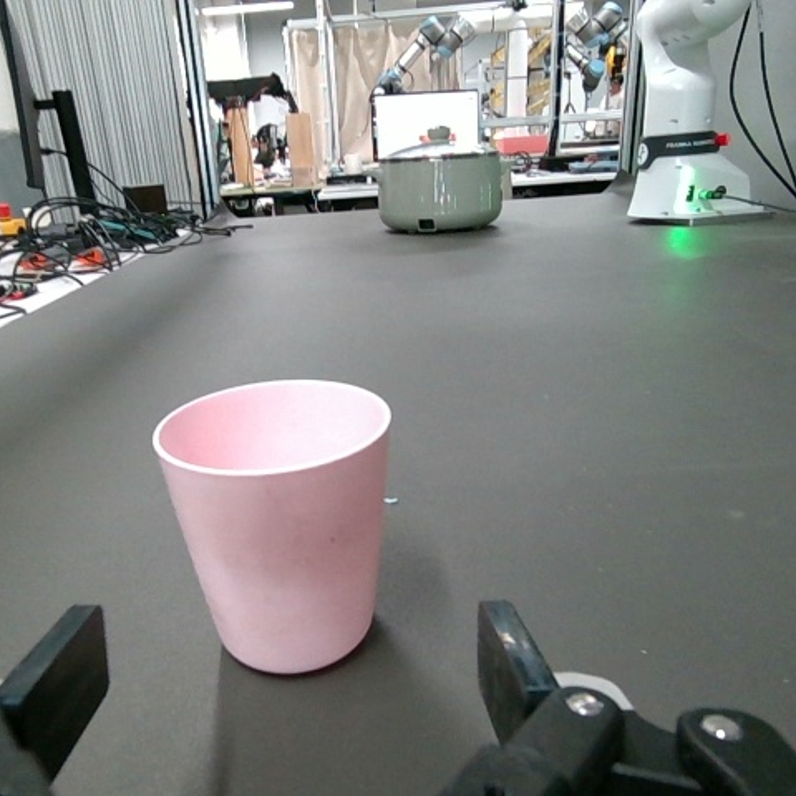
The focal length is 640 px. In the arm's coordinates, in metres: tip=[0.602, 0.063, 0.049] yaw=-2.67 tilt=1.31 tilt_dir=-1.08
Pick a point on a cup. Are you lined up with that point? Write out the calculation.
Cup: at (277, 519)
Where the gripper would land, going straight down: (315, 772)
Offset right in the picture ≈ -0.004 m
Offset up in the picture ≈ 0.027 m
Picture right, in the arm's axes = (cos(yaw), sin(yaw)) = (cos(-2.67), sin(-2.67)) = (-0.891, -0.454)
Picture up, in the arm's axes = (-sin(yaw), cos(yaw)) = (0.454, -0.891)
Move = offset right * picture right + offset up * picture up = -0.004 * (-0.891, -0.454) + 0.027 * (0.454, -0.891) = (0.016, -0.022) m
Target = tip + move = (0.602, 0.063) + (0.016, -0.022) = (0.618, 0.041) m
Length of the move = sqrt(0.016^2 + (-0.022)^2) = 0.027 m
Lined up (within 0.02 m)? 0.027 >= 0.02, so no
